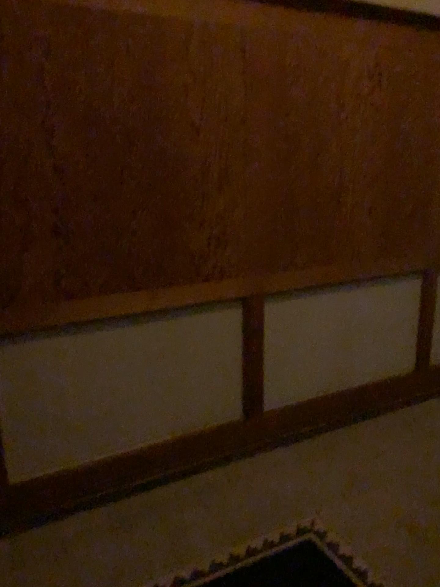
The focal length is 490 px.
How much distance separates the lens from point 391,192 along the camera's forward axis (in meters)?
2.72

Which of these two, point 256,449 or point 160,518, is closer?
point 160,518

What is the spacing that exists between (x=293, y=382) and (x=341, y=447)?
16.6 inches

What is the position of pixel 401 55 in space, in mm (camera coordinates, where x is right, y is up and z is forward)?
(949, 1209, 2549)

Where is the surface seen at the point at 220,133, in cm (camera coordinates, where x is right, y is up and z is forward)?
(0, 68, 217)

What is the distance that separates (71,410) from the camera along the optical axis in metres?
2.15

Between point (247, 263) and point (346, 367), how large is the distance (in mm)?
983

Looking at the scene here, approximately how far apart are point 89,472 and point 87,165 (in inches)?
53.5

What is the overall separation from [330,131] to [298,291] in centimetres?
83

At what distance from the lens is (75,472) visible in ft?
7.20

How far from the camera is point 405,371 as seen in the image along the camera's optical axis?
3115 millimetres

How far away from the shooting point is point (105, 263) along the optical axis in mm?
2059

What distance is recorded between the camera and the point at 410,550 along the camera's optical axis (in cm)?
192

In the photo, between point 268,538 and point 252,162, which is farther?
point 252,162

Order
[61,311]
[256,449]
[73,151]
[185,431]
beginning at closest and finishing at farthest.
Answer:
[73,151] → [61,311] → [185,431] → [256,449]

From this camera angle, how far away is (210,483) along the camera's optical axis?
2.33 metres

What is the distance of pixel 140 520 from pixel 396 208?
6.82 ft

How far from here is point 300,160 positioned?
2.39 meters

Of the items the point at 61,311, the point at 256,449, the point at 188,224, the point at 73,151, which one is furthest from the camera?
the point at 256,449

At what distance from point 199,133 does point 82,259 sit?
74cm

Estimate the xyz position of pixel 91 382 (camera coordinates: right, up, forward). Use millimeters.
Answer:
(-566, -426, 2172)

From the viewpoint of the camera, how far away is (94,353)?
84.4 inches

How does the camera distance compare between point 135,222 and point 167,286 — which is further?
point 167,286
